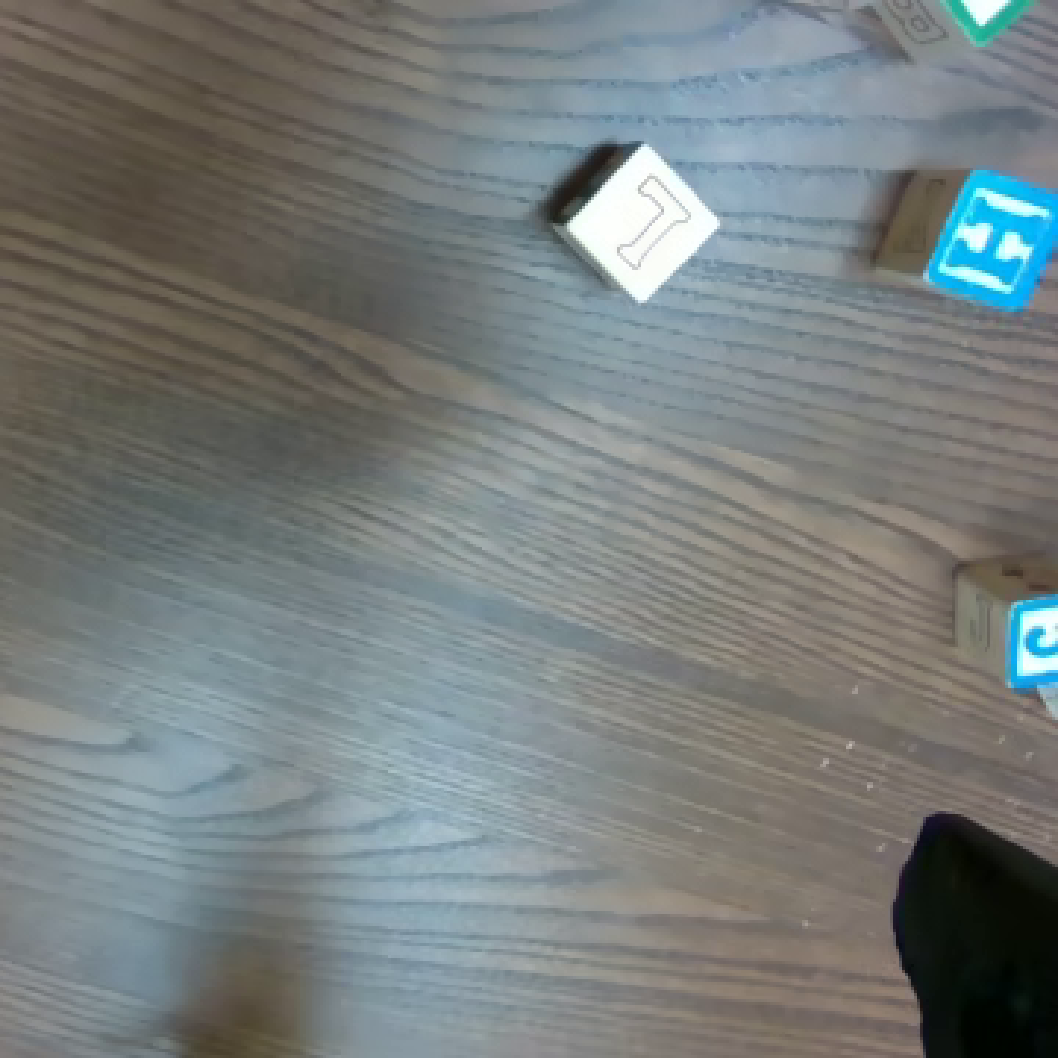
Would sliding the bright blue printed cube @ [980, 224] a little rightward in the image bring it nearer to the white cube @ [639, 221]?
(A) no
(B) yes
(A)
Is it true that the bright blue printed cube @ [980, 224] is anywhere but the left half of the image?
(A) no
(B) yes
(B)
